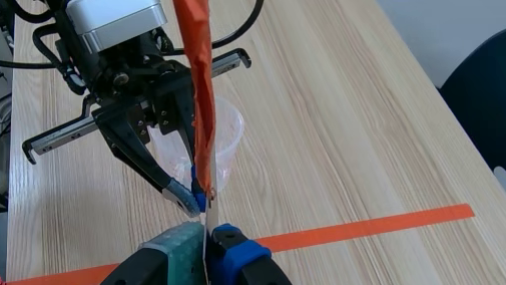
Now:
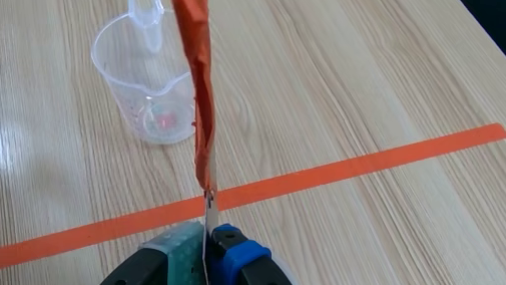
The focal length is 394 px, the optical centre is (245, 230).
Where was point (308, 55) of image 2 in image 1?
[316, 132]
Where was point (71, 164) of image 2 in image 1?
[115, 208]
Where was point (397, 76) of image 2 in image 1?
[387, 157]
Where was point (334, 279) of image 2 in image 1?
out of view
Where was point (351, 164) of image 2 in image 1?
[346, 228]
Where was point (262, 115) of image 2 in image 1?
[275, 181]
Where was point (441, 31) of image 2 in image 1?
[425, 121]
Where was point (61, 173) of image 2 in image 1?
[106, 215]
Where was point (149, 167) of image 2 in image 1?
[180, 217]
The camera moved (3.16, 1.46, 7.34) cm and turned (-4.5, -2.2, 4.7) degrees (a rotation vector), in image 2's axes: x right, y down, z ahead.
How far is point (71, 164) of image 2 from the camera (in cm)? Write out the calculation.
Match in image 1: (115, 208)
Lens distortion: small
Without the rotation = (115, 208) rotated by (4.5, 2.2, -4.7) degrees = (128, 187)
Shift in x = 128 − 71 = 57 px
Pixels from centre = 128 − 245 = -117 px
Depth = (focal length × move right − pixels from centre × move ahead) / shift = (394 × 3.16 − (-117) × 7.34) / 57 = (1245.04 − (-858.78)) / 57 = 2103.82 / 57 = 36.9 cm
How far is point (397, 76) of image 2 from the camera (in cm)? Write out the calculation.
Match in image 1: (387, 157)
Lens distortion: small
Without the rotation = (387, 157) rotated by (4.5, 2.2, -4.7) degrees = (399, 111)
Shift in y = 111 − 76 = 35 px
Pixels from centre = 111 − 230 = -119 px
Depth = (focal length × move down − pixels from centre × move ahead) / shift = (394 × 1.46 − (-119) × 7.34) / 35 = (575.24 − (-873.46)) / 35 = 1448.7 / 35 = 41.4 cm
